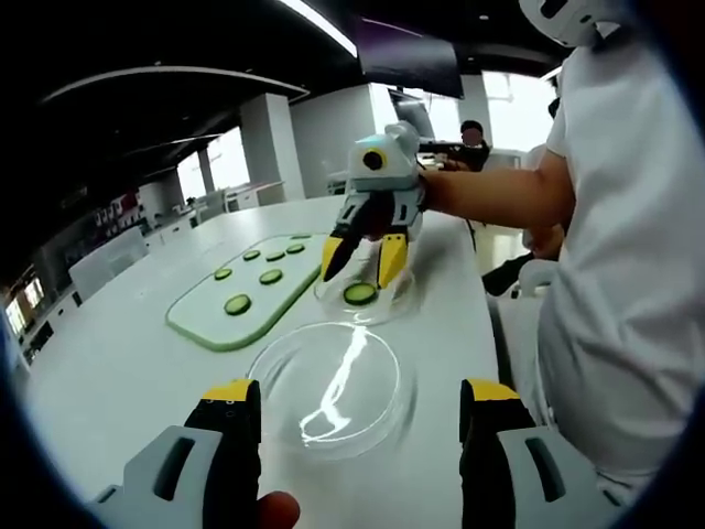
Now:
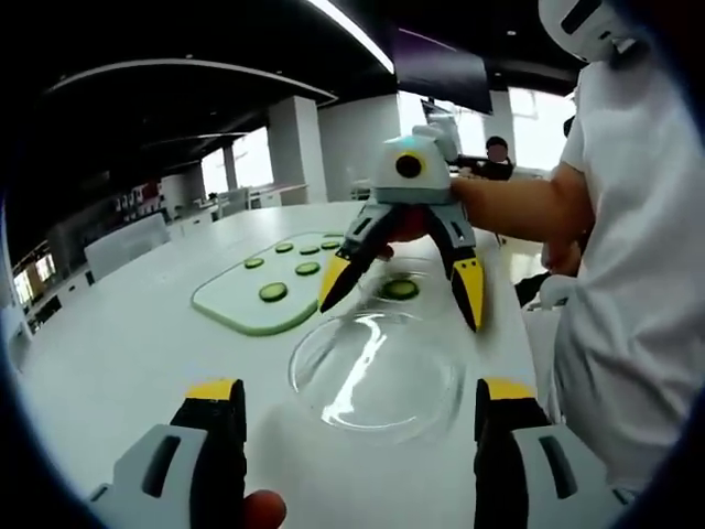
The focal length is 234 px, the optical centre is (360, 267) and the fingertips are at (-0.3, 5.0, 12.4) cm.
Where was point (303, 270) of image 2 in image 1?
[266, 279]
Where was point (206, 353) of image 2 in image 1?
[180, 371]
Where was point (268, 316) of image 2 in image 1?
[232, 331]
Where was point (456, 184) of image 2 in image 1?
[427, 174]
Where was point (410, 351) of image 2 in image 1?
[364, 359]
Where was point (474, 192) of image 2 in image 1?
[445, 181]
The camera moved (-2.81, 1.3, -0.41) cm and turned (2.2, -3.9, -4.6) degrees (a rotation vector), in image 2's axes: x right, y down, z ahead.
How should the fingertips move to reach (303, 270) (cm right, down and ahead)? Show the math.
Match in image 1: (266, 279)
Lens distortion: too large to triangulate
Estimated depth ≈ 28.7 cm
Right of the camera = (x − centre x) × depth ÷ focal length = (303 − 360) × 28.7 ÷ 234 = -7.0 cm
Down from the camera = (y − centre y) × depth ÷ focal length = (270 − 267) × 28.7 ÷ 234 = 0.4 cm
Offset = (right, down, depth) − fingertips = (-7.0, 0.4, 28.7) − (-0.3, 5.0, 12.4) = (-6.7, -4.6, 16.3) cm
Between the fingers? no
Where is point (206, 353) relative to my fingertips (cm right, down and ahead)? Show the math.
Match in image 1: (180, 371)
Lens distortion: too large to triangulate
Estimated depth ≈ 16.5 cm
Right of the camera ≈ -13.7 cm
Down from the camera ≈ 7.6 cm
Offset = (right, down, depth) − fingertips = (-13.7, 7.6, 16.5) − (-0.3, 5.0, 12.4) = (-13.4, 2.6, 4.1) cm
Between the fingers? no
